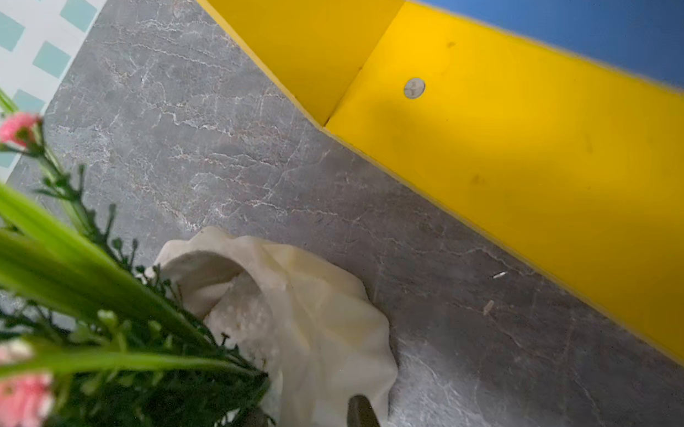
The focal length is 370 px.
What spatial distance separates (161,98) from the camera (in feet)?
0.888

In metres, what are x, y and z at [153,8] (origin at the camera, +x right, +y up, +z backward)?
(-0.161, 0.162, -0.303)

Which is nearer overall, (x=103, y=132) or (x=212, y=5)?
(x=212, y=5)

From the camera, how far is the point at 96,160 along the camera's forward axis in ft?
0.941

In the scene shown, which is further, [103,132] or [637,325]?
[103,132]

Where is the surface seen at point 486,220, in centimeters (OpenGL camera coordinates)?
(5.7, -0.3, -15.6)

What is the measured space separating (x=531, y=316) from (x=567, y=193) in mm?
45

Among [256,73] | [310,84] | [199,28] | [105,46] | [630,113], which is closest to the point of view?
[630,113]

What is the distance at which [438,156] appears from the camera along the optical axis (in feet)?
0.554

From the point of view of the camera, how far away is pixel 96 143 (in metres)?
0.292

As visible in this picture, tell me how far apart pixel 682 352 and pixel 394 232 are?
101 mm

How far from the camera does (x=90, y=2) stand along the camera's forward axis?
1.301ft

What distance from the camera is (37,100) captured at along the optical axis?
39.9 cm

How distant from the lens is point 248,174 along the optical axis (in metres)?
0.220

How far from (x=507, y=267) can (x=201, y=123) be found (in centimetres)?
20.2

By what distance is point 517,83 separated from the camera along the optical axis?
163 millimetres

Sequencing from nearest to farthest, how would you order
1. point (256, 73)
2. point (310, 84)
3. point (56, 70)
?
point (310, 84) < point (256, 73) < point (56, 70)

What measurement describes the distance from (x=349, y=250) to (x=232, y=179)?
89 mm

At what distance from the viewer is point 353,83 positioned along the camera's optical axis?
193 mm

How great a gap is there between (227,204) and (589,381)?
0.186 meters

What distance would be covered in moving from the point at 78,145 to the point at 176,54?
0.400 feet

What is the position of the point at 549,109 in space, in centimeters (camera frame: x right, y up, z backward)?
(7.9, 3.8, -15.7)

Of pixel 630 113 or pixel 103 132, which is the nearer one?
pixel 630 113
